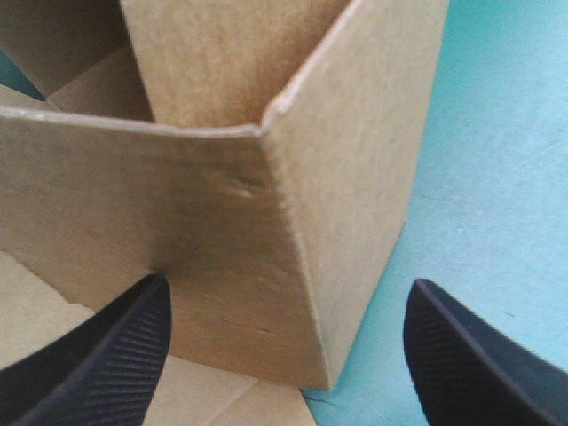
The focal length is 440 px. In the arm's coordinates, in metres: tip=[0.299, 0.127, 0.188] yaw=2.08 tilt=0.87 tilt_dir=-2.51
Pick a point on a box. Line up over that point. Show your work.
Box: at (213, 213)
Where the gripper would land: (287, 307)
Offset right in the picture ≈ -0.010 m
Offset up in the picture ≈ 0.008 m
Picture right, in the arm's axes = (cos(yaw), sin(yaw)) = (cos(2.08), sin(2.08)) = (-0.487, 0.873)
Picture up, in the arm's axes = (-sin(yaw), cos(yaw)) = (-0.873, -0.487)
Move = offset right × picture right + offset up × picture up = -0.010 × (-0.487, 0.873) + 0.008 × (-0.873, -0.487) = (-0.002, -0.013) m
Goal = tip + move = (0.299, 0.127) + (-0.002, -0.013) = (0.297, 0.114) m
Distance to move = √((-0.002)² + (-0.013)²) = 0.013 m
Already lined up (within 0.02 m)? 0.013 < 0.02, so yes
